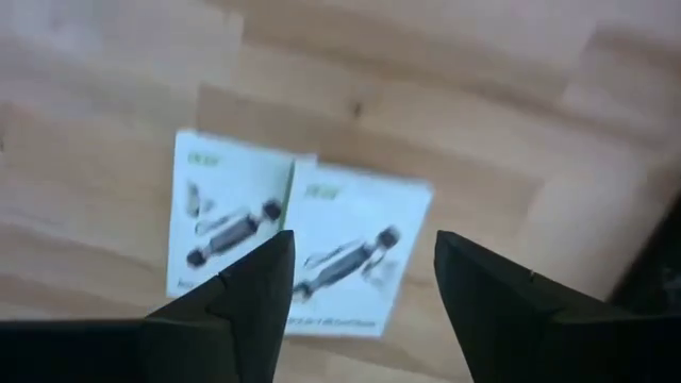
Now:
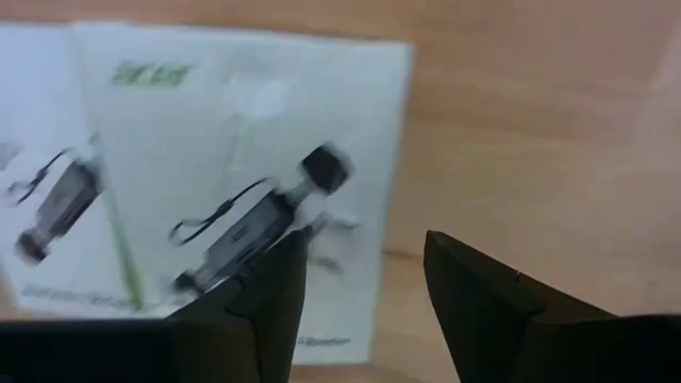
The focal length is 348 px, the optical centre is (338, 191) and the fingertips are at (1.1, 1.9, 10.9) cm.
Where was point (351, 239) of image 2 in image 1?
[391, 270]
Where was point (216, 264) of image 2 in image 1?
[321, 279]
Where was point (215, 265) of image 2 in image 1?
[321, 279]
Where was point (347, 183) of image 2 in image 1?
[396, 245]
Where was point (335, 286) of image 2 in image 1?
[376, 292]
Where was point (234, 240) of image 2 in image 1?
[335, 268]
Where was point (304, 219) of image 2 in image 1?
[372, 260]
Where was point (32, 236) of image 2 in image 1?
[202, 253]
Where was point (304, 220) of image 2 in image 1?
[372, 260]
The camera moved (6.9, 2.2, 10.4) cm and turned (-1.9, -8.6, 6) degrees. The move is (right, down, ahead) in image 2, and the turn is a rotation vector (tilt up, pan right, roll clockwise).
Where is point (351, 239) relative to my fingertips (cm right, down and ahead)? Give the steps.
In image 1: (391, 270)
Lens distortion: small
With the camera's turn undone = (391, 270) rotated by (1.9, 8.6, -6) degrees = (453, 252)
Disparity in x = 453 - 351 = 102 px
Pixels from centre = 453 - 338 = 115 px
Depth = (focal length · move right - pixels from centre · move ahead) / disparity = (348 · 6.9 - 115 · 10.4) / 102 = (2401.2 - 1196) / 102 = 1205.2 / 102 = 11.8 cm
Right of the camera = (x - centre x) · depth / focal length = (351 - 338) · 11.8 / 348 = 0.4 cm
Down from the camera = (y - centre y) · depth / focal length = (239 - 191) · 11.8 / 348 = 1.6 cm
From the fingertips = (right, down, depth) - fingertips = (0.4, 1.6, 11.8) - (1.1, 1.9, 10.9) = (-0.7, -0.3, 0.9) cm
Between the fingers? maybe
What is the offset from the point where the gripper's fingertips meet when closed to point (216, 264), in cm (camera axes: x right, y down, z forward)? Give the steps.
In image 1: (321, 279)
Lens distortion: small
With the camera's turn undone = (321, 279) rotated by (1.9, 8.6, -6) degrees = (382, 266)
Disparity in x = 382 - 216 = 166 px
Pixels from centre = 382 - 338 = 44 px
Depth = (focal length · move right - pixels from centre · move ahead) / disparity = (348 · 6.9 - 44 · 10.4) / 166 = (2401.2 - 457.6) / 166 = 1943.6 / 166 = 11.7 cm
Right of the camera = (x - centre x) · depth / focal length = (216 - 338) · 11.7 / 348 = -4.1 cm
Down from the camera = (y - centre y) · depth / focal length = (264 - 191) · 11.7 / 348 = 2.5 cm
From the fingertips = (right, down, depth) - fingertips = (-4.1, 2.5, 11.7) - (1.1, 1.9, 10.9) = (-5.2, 0.6, 0.8) cm
Between the fingers? no
